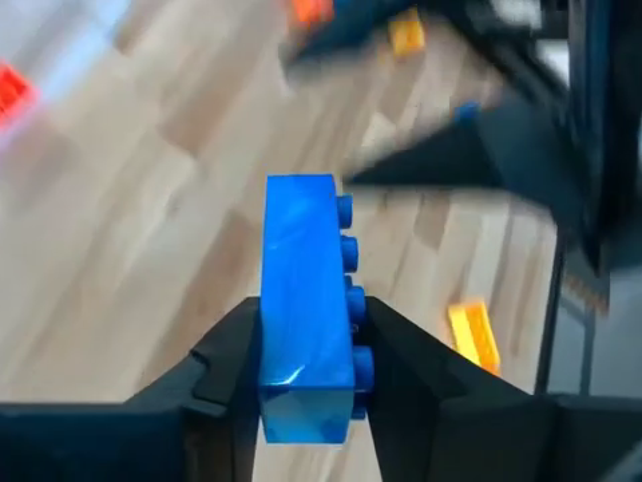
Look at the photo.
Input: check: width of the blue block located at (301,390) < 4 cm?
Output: yes
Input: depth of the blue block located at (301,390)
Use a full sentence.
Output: In camera coordinates, the blue block located at (301,390) has a depth of 3.3 in.
